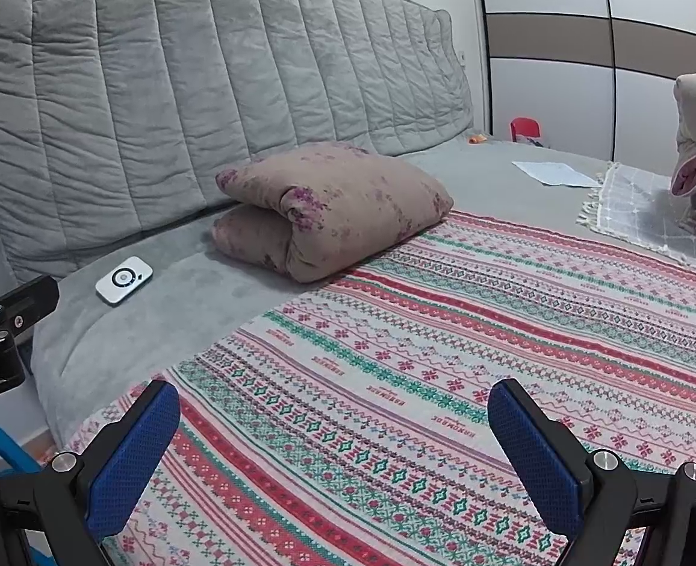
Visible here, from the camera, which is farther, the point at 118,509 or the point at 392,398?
the point at 392,398

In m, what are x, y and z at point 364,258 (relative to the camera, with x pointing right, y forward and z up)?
(0.026, 0.575, 0.037)

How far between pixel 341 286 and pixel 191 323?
0.686 ft

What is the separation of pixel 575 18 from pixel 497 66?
24.48 inches

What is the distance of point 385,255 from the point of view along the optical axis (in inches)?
22.87

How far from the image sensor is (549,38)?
155.6 cm

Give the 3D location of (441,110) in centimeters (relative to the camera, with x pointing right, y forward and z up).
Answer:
(36.4, 129.6, 66.4)

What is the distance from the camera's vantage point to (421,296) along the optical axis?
1.562 ft

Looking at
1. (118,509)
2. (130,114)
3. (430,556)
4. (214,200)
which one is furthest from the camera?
(214,200)

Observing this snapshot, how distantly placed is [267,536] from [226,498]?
47 millimetres

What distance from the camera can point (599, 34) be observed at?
1.341m

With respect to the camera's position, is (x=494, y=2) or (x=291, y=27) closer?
(x=291, y=27)

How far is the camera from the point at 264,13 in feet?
2.351

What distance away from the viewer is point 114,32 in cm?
48.3

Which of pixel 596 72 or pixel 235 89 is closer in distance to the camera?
pixel 235 89

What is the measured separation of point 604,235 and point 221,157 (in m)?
0.777

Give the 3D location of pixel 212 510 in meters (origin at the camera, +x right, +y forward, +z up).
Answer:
(-0.100, 0.229, -0.172)

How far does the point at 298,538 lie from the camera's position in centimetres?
21.2

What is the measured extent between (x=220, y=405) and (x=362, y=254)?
295mm

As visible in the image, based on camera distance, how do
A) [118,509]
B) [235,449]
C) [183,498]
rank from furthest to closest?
[235,449], [183,498], [118,509]

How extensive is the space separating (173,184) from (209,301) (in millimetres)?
278

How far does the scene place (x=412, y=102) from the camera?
3.784 feet

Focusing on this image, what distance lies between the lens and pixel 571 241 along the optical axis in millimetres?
582
